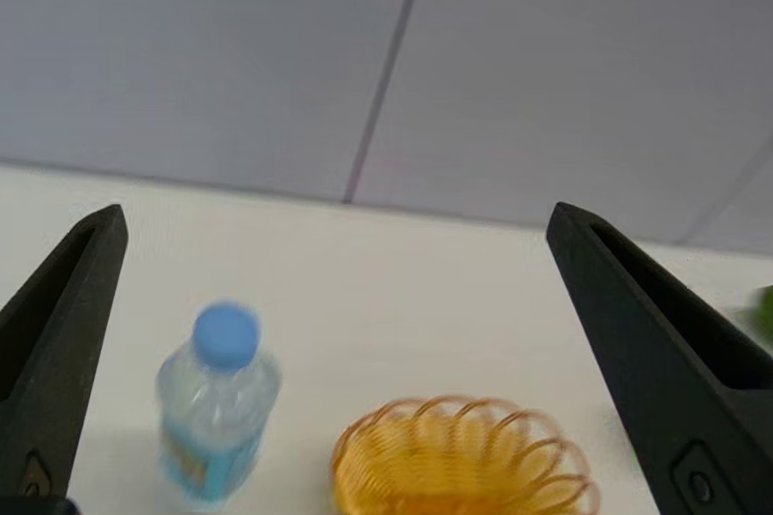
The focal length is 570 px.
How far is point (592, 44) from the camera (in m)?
0.493
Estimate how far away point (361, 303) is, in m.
0.537
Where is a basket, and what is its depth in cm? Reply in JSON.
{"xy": [459, 468], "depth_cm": 41.9}
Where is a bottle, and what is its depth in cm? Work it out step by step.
Location: (218, 376)
Opposite edges: (157, 386), (265, 422)
Size in pixels = sqrt((265 - 157)**2 + (422 - 386)**2) = 114 px
True size ~ 6.2 cm
Distance = focal length * true size / size in pixels = 570 * 6.2 / 114 = 31.0 cm
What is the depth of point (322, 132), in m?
0.560
